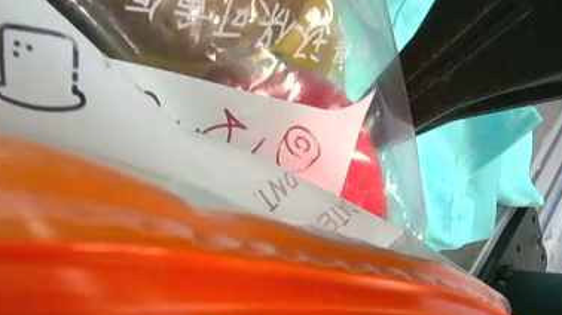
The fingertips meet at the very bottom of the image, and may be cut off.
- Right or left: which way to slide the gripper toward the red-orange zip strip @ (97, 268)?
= left
